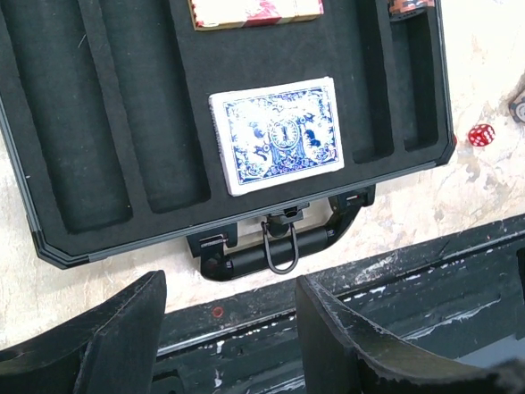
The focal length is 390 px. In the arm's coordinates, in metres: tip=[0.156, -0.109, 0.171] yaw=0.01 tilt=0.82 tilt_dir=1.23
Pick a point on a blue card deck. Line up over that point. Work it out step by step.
Blue card deck: pixel (274, 121)
Going straight down, the gripper lands at: (177, 239)
Offset right in the image ≈ 0.064 m
Offset up in the image ≈ 0.079 m
Image right, in the arm's axes = (cos(yaw), sin(yaw)) = (cos(0.01), sin(0.01)) = (1.000, 0.010)
Image up, in the arm's axes = (-sin(yaw), cos(yaw)) = (-0.010, 1.000)
Move = offset right × image right + offset up × image up = 0.064 × (1.000, 0.010) + 0.079 × (-0.010, 1.000) = (0.063, 0.080) m
New position = tip + move = (0.156, -0.109) + (0.063, 0.080) = (0.219, -0.029) m
Distance to move = √(0.063² + 0.080²) = 0.102 m
Lined up to begin with (within 0.02 m)? 0.102 ≥ 0.02, so no
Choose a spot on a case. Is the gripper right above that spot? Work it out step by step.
Case: pixel (104, 69)
Going straight down, the gripper lands at: (177, 239)
Offset right in the image ≈ -0.044 m
Offset up in the image ≈ 0.102 m
Image right, in the arm's axes = (cos(yaw), sin(yaw)) = (cos(0.01), sin(0.01)) = (1.000, 0.010)
Image up, in the arm's axes = (-sin(yaw), cos(yaw)) = (-0.010, 1.000)
Move = offset right × image right + offset up × image up = -0.044 × (1.000, 0.010) + 0.102 × (-0.010, 1.000) = (-0.045, 0.102) m
New position = tip + move = (0.156, -0.109) + (-0.045, 0.102) = (0.111, -0.007) m
Distance to move = √((-0.045)² + 0.102²) = 0.111 m
Lined up (within 0.02 m)? 0.111 ≥ 0.02, so no
